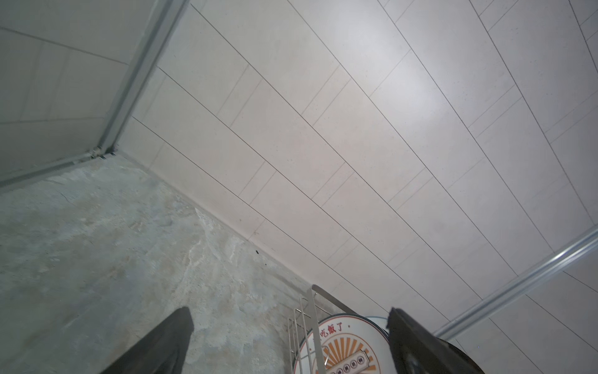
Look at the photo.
What forward distance along the approach axis separates the fingertips from the white plate at column 353, row 340? I need it in millimeters. No need to be exact. Format: JSON
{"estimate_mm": 156}
Should the end effector go left or right so it's aligned with the white plate at column 353, row 340? Format: JSON
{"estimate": "right"}
In image space from the wrist cam, does the gripper go up or down toward the white plate at column 353, row 340? Format: JSON
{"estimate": "down"}
